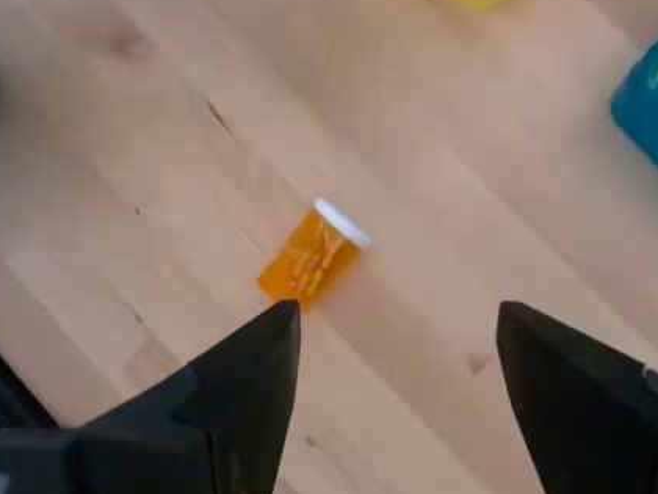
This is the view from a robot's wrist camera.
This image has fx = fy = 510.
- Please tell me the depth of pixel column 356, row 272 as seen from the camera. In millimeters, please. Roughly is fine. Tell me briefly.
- Close to 350 millimeters.
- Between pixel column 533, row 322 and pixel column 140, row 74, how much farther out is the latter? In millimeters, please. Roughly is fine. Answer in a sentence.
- Pixel column 140, row 74 is 289 millimeters farther back.
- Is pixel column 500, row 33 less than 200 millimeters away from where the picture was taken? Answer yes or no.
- no
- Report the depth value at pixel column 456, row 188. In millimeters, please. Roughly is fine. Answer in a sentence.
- I'd say 342 millimeters.
